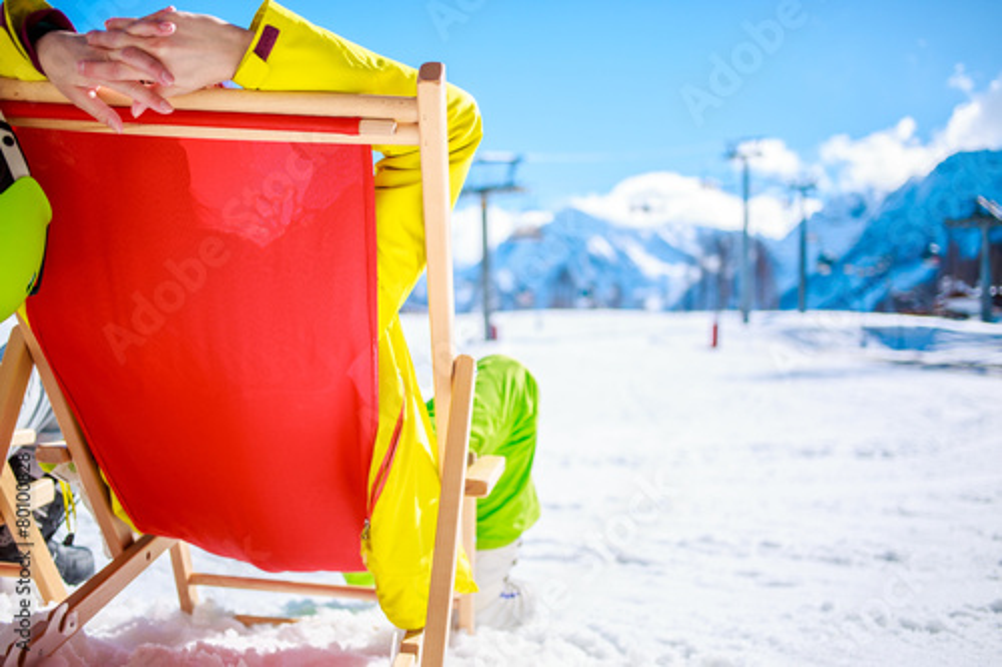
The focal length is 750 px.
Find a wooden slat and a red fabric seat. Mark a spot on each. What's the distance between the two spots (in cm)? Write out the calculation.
Wooden slat: pixel (437, 239), depth: about 92.0 cm
Red fabric seat: pixel (219, 333), depth: about 101.0 cm
Difference in the image plane: about 32.2 cm
Depth difference = 101.0 - 92.0 = 9.0 cm
Total distance = sqrt(difference in the image plane^2 + depth difference^2) = sqrt(32.2^2 + 9.0^2) = 33.4 cm
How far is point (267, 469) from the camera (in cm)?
109.5
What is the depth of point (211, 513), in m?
1.168
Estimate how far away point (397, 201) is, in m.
0.976
